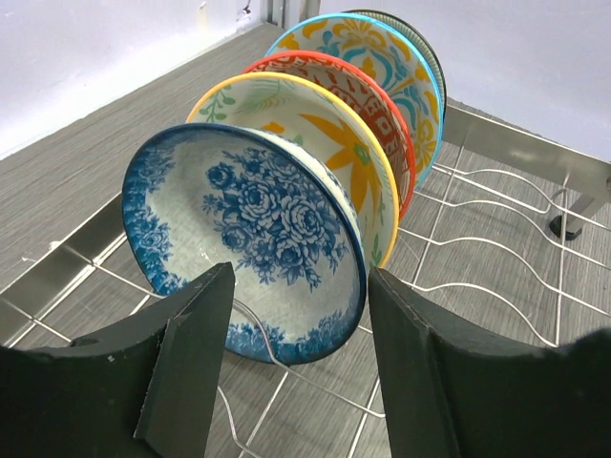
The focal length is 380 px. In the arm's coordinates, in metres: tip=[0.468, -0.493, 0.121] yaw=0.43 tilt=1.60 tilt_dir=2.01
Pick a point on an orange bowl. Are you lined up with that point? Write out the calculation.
Orange bowl: pixel (345, 80)
Spot straight below the gripper: (290, 330)
Gap right in the image ≈ 0.016 m
Gap up in the image ≈ 0.082 m
Image right, in the arm's axes = (cos(yaw), sin(yaw)) = (cos(0.43), sin(0.43)) = (0.909, 0.417)
Image up, in the arm's axes = (-sin(yaw), cos(yaw)) = (-0.417, 0.909)
Move = gap right × image right + gap up × image up = 0.016 × (0.909, 0.417) + 0.082 × (-0.417, 0.909) = (-0.020, 0.081) m
New position = tip + move = (0.468, -0.493) + (-0.020, 0.081) = (0.448, -0.412) m
Length of the move = √((-0.020)² + 0.081²) = 0.083 m
Lined up (within 0.02 m)? 0.083 ≥ 0.02, so no
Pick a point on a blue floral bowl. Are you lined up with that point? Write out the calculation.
Blue floral bowl: pixel (215, 193)
Spot straight below the gripper: (290, 330)
Gap right in the image ≈ -0.044 m
Gap up in the image ≈ 0.059 m
Image right, in the arm's axes = (cos(yaw), sin(yaw)) = (cos(0.43), sin(0.43)) = (0.909, 0.417)
Image up, in the arm's axes = (-sin(yaw), cos(yaw)) = (-0.417, 0.909)
Move = gap right × image right + gap up × image up = -0.044 × (0.909, 0.417) + 0.059 × (-0.417, 0.909) = (-0.065, 0.035) m
New position = tip + move = (0.468, -0.493) + (-0.065, 0.035) = (0.403, -0.458) m
Length of the move = √((-0.065)² + 0.035²) = 0.074 m
Lined up (within 0.02 m)? 0.074 ≥ 0.02, so no
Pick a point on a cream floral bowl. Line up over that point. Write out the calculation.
Cream floral bowl: pixel (281, 104)
Spot straight below the gripper: (290, 330)
Gap right in the image ≈ -0.013 m
Gap up in the image ≈ 0.074 m
Image right, in the arm's axes = (cos(yaw), sin(yaw)) = (cos(0.43), sin(0.43)) = (0.909, 0.417)
Image up, in the arm's axes = (-sin(yaw), cos(yaw)) = (-0.417, 0.909)
Move = gap right × image right + gap up × image up = -0.013 × (0.909, 0.417) + 0.074 × (-0.417, 0.909) = (-0.043, 0.062) m
New position = tip + move = (0.468, -0.493) + (-0.043, 0.062) = (0.425, -0.431) m
Length of the move = √((-0.043)² + 0.062²) = 0.075 m
Lined up before the move (within 0.02 m)? 0.075 ≥ 0.02, so no
